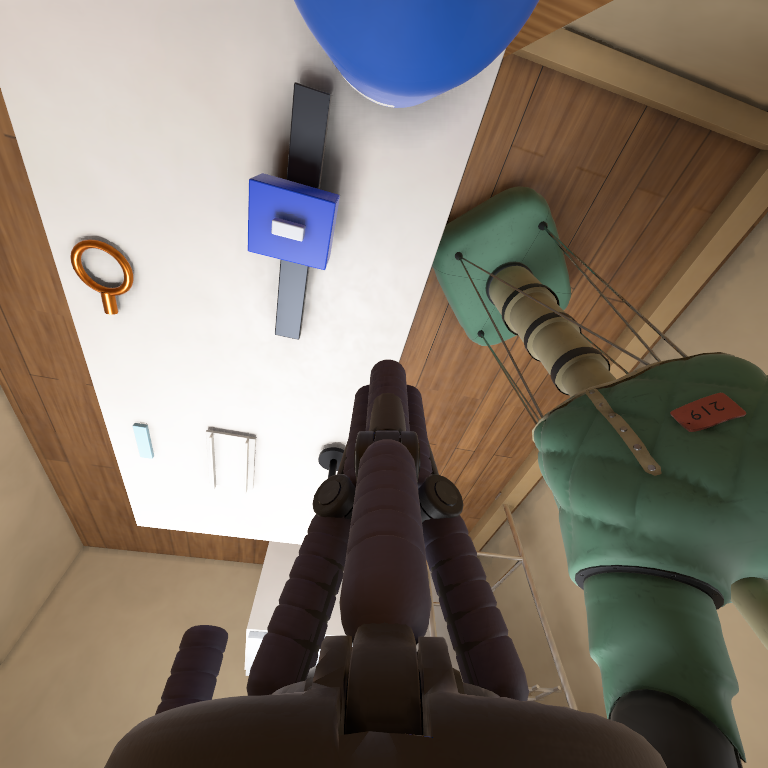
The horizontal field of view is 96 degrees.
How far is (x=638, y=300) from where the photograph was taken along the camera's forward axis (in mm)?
1565

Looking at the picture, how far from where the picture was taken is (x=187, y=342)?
59.2 cm

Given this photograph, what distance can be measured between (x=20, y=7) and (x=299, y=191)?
0.328m

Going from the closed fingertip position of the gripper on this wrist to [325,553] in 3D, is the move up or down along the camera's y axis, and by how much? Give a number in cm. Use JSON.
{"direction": "down", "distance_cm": 3.7}

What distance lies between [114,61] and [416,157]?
0.349 metres

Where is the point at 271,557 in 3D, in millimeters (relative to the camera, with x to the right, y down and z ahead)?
(-620, 957, 1893)

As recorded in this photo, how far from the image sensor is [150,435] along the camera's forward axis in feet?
2.382

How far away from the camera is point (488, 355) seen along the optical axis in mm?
1733

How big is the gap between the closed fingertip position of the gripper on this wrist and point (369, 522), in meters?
0.075

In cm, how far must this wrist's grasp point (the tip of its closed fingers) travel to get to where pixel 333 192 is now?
42.4

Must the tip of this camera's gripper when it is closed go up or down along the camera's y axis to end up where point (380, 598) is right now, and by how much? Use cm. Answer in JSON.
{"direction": "down", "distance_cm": 2.1}

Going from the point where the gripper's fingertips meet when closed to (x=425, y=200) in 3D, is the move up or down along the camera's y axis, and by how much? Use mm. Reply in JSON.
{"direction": "up", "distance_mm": 256}

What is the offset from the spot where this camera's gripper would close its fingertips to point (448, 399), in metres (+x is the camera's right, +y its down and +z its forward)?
(0.356, 0.078, 1.771)

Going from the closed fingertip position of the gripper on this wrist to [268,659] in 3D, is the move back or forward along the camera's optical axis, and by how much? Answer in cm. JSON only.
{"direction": "back", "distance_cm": 5.7}

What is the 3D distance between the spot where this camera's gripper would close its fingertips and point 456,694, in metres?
0.100

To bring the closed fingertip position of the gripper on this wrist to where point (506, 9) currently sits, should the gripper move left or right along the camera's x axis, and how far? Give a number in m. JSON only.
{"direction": "right", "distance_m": 0.068}

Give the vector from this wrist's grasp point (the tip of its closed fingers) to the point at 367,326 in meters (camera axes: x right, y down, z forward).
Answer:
(-0.029, -0.105, 0.446)

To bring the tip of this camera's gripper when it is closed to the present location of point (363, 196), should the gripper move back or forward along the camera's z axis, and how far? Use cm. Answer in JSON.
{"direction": "forward", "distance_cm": 32.8}

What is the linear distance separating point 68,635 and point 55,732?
0.521 metres

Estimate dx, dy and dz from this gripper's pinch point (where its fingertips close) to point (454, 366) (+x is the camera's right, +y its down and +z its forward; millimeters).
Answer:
(362, -98, 1638)
